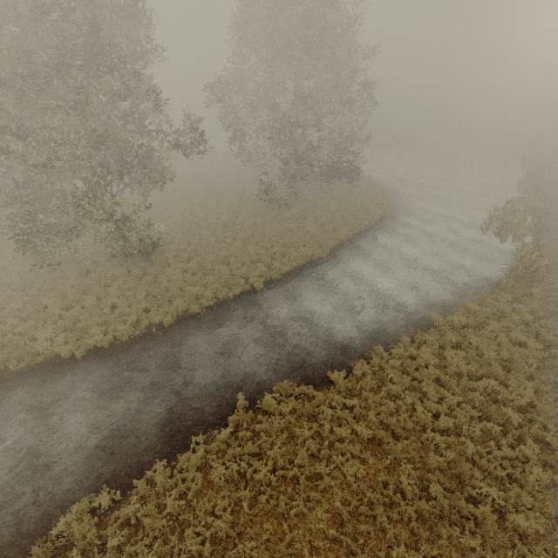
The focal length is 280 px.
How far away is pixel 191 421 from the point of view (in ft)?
31.9

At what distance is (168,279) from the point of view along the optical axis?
1683 cm

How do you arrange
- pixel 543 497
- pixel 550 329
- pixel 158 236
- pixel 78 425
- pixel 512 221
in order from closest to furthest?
pixel 543 497, pixel 78 425, pixel 550 329, pixel 158 236, pixel 512 221

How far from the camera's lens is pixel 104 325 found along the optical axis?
44.1ft

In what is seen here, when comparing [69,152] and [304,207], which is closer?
[69,152]

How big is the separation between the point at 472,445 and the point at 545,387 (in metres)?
4.49

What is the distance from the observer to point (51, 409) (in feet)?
33.8

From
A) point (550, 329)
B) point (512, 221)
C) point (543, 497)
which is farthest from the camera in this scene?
point (512, 221)

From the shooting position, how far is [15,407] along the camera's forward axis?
34.0 feet

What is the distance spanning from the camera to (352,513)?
7.49 metres

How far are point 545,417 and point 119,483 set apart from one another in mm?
13515

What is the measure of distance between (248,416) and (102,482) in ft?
15.0

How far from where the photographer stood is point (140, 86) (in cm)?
1848

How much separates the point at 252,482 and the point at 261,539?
47.6 inches

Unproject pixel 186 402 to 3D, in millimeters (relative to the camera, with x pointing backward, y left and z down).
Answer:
(-10383, 3456, 4591)

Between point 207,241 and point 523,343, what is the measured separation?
761 inches

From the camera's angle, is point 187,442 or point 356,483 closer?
point 356,483

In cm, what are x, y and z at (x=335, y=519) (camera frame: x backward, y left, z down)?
(-739, -149, 636)

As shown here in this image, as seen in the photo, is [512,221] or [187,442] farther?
[512,221]

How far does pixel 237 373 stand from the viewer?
11.4 metres

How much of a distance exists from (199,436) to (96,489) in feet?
10.0

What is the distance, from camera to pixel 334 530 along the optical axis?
7.20 m

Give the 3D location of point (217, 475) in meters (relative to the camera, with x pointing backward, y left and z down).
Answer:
(-8.05, 1.77, 5.68)
